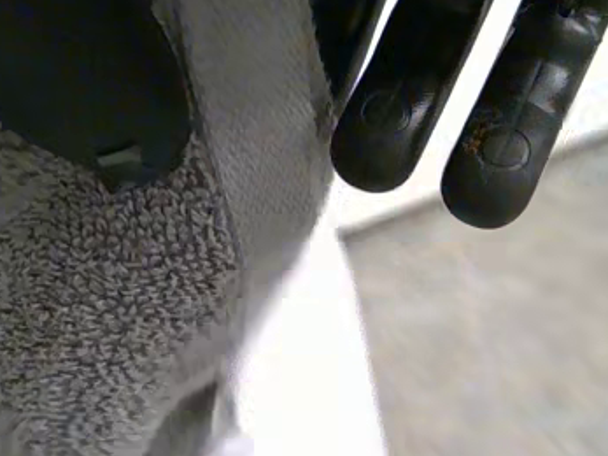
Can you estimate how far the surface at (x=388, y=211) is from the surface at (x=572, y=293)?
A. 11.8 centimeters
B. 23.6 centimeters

B

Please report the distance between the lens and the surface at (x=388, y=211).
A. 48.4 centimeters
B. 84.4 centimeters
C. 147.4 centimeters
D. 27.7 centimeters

B

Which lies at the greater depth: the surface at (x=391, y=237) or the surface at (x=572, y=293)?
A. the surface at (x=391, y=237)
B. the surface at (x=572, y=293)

A

